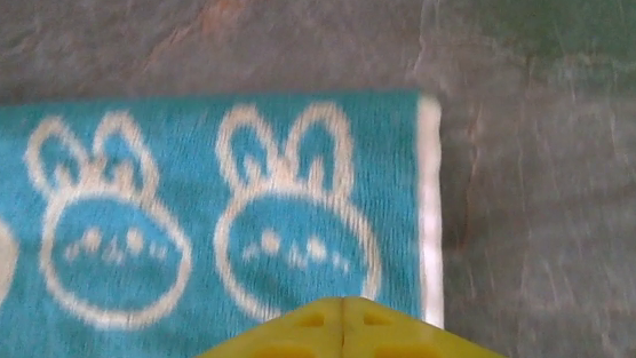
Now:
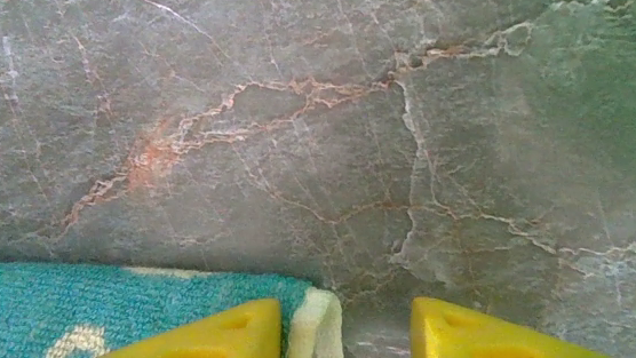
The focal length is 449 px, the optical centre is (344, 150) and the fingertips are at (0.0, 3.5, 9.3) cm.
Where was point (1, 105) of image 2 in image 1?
out of view
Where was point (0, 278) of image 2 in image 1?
[92, 114]
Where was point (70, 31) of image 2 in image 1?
out of view
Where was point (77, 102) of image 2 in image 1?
out of view
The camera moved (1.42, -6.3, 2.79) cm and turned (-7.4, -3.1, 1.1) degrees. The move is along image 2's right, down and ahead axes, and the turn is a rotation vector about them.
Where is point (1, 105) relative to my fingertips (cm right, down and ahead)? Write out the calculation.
Match in image 1: out of view, so can't triangulate
Estimated depth ≈ 11.0 cm
Right of the camera = (x - centre x) * depth / focal length = (1 - 344) * 11.0 / 449 = -8.4 cm
Down from the camera = (y - centre y) * depth / focal length = (105 - 150) * 11.0 / 449 = -1.1 cm
Offset = (right, down, depth) - fingertips = (-8.4, -1.1, 11.0) - (0.0, 3.5, 9.3) = (-8.4, -4.6, 1.7) cm
Between the fingers? no
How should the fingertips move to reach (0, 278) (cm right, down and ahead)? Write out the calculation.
Match in image 1: (92, 114)
Lens distortion: small
Corrected for the turn = (92, 114) rotated by (7.4, 3.1, -1.1) degrees = (118, 61)
Disparity in y = 61 - 278 = -217 px
Pixels from centre = 61 - 150 = -89 px
Depth = (focal length * move down - pixels from centre * move ahead) / disparity = (449 * (-6.3) - (-89) * 2.79) / (-217) = (-2828.7 - (-248.31)) / (-217) = -2580.39 / (-217) = 11.9 cm
Right of the camera = (x - centre x) * depth / focal length = (0 - 344) * 11.9 / 449 = -9.1 cm
Down from the camera = (y - centre y) * depth / focal length = (278 - 150) * 11.9 / 449 = 3.4 cm
Offset = (right, down, depth) - fingertips = (-9.1, 3.4, 11.9) - (0.0, 3.5, 9.3) = (-9.1, -0.1, 2.6) cm
Between the fingers? no
